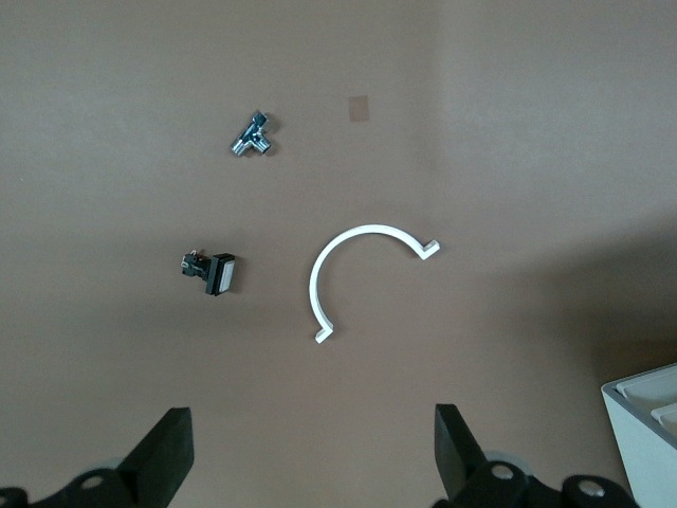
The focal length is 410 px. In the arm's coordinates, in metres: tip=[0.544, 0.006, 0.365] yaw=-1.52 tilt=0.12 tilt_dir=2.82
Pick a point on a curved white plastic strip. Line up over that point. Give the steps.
Curved white plastic strip: at (426, 251)
Spot straight below the gripper: (346, 249)
Gap right in the image ≈ 0.100 m
Gap up in the image ≈ 0.000 m
Image right, in the arm's axes = (cos(yaw), sin(yaw)) = (cos(-1.52), sin(-1.52)) = (0.051, -0.999)
Image up, in the arm's axes = (-sin(yaw), cos(yaw)) = (0.999, 0.051)
Move = gap right · image right + gap up · image up = 0.100 · (0.051, -0.999) + 0.000 · (0.999, 0.051) = (0.005, -0.100) m
New position = tip + move = (0.544, 0.006) + (0.005, -0.100) = (0.549, -0.094) m
Length of the move = √(0.005² + (-0.100)²) = 0.100 m
Lined up already (within 0.02 m)? 0.100 ≥ 0.02, so no
